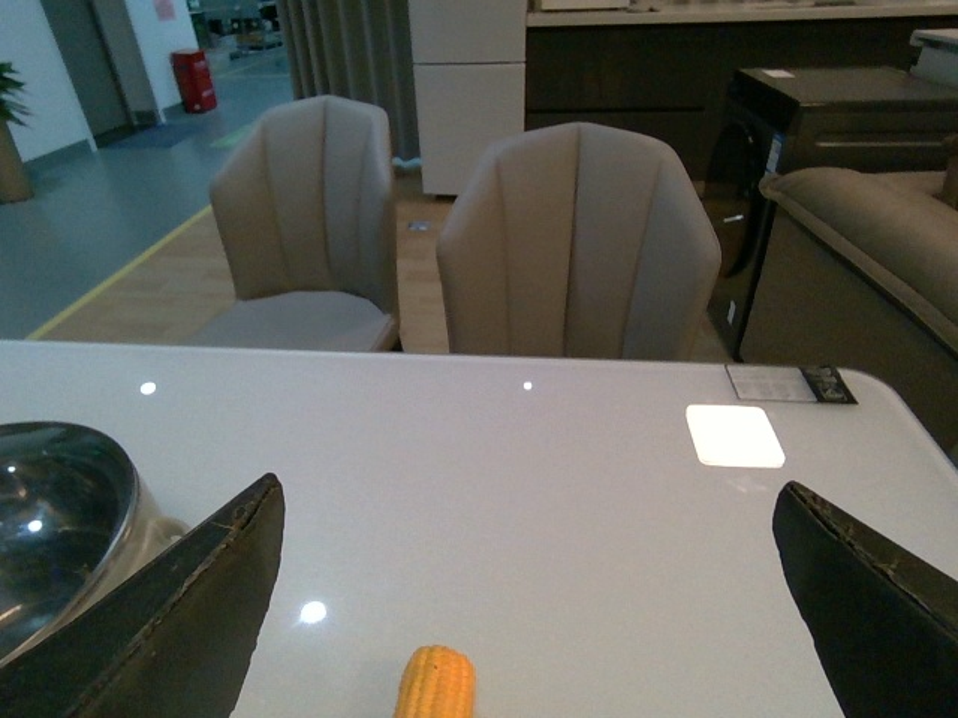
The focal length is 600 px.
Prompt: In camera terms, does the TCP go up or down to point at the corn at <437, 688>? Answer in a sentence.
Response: To face the corn at <437, 688> head-on, the arm should shift in its camera frame down.

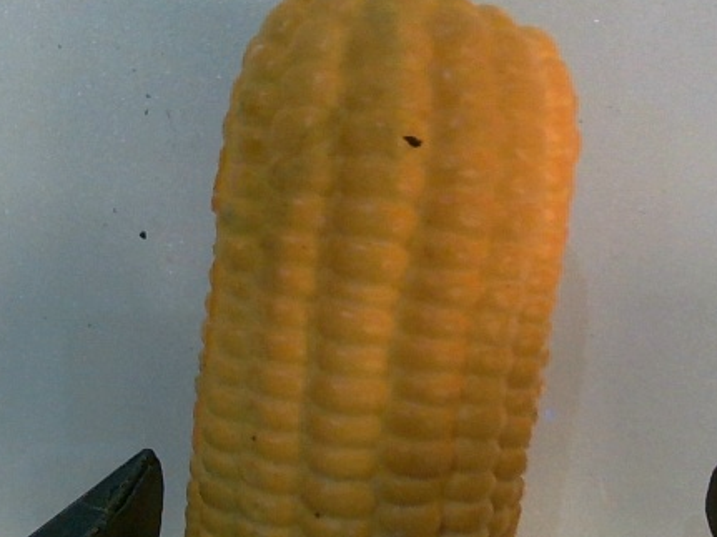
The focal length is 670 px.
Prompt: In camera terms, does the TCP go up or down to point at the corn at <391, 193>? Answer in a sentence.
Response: To face the corn at <391, 193> head-on, the arm should shift in its camera frame up.

